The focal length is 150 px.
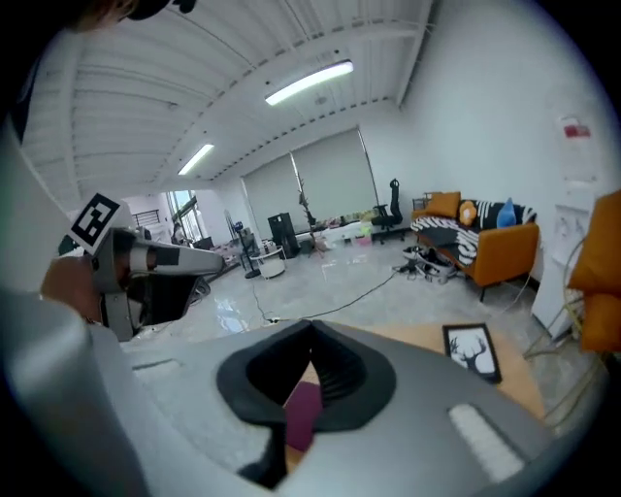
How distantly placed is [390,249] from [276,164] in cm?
349.7

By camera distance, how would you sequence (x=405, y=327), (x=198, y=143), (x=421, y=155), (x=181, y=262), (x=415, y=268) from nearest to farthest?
(x=181, y=262) → (x=405, y=327) → (x=415, y=268) → (x=198, y=143) → (x=421, y=155)

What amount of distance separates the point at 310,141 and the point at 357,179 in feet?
4.771

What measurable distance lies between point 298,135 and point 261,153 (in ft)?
3.703

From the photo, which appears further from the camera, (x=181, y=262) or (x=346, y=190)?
(x=346, y=190)

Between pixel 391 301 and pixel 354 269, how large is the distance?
34.57 inches

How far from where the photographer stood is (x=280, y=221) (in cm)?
321.6

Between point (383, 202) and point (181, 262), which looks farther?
point (383, 202)

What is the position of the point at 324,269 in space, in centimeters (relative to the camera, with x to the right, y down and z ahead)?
(21.9, 26.4, 239.9)

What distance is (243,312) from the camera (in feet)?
5.816

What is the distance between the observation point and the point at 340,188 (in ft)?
10.995

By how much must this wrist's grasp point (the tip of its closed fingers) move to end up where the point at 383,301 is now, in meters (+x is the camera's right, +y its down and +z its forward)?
(0.694, 0.402, 1.168)

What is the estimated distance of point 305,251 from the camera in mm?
3605

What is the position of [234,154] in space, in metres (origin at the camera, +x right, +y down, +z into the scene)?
(-1.992, -2.557, 3.128)

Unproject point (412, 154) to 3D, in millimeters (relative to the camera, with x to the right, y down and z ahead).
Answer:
(2166, -2105, 2411)

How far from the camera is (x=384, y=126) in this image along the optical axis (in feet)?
7.987

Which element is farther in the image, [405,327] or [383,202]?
[383,202]

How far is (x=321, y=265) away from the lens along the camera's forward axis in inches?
101.84

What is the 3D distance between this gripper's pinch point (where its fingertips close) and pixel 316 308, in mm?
1496

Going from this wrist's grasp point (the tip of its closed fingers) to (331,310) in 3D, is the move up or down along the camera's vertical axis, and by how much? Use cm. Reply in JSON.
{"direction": "down", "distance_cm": 51.4}

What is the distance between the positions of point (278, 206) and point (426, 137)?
3.958 m

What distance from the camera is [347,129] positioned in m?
2.733

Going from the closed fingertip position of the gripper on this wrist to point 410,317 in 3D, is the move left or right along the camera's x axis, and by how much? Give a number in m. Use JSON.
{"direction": "right", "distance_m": 0.795}

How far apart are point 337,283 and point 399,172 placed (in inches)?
110.42

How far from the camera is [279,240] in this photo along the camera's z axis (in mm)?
3426

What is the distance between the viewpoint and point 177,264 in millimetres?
119

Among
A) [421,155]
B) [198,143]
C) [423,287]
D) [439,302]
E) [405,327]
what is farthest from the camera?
[421,155]
